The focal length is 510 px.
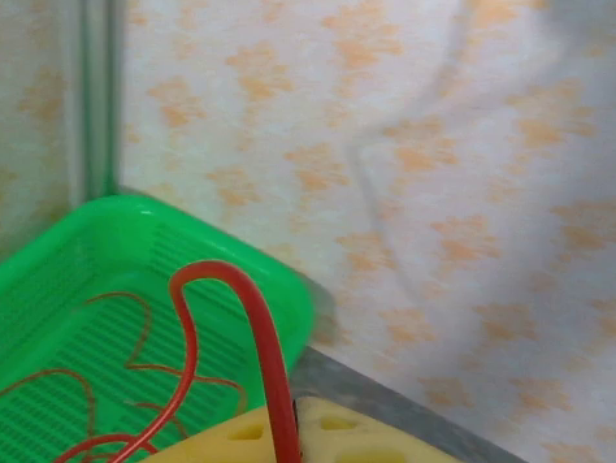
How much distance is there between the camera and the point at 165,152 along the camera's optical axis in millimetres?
512

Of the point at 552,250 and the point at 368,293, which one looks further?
the point at 368,293

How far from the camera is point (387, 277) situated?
19.40 inches

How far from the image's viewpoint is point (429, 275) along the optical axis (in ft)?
1.547

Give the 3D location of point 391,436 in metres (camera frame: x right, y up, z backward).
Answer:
(0.012, -0.030, -0.076)

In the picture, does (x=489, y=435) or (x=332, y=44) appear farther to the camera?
(x=489, y=435)

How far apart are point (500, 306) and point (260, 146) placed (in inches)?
10.21

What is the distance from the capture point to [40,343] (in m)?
0.493

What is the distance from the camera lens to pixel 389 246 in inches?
18.54

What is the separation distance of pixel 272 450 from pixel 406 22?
0.342m

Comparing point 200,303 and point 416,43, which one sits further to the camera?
point 200,303

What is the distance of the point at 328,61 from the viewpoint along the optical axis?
1.292 ft

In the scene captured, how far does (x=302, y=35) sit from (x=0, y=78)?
0.233 metres

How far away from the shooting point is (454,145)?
0.393m

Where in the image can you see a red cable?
(260,341)

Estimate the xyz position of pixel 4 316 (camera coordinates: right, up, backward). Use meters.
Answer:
(-0.271, -0.076, -0.445)

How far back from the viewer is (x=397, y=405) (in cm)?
56.2

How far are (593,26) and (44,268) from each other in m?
0.479
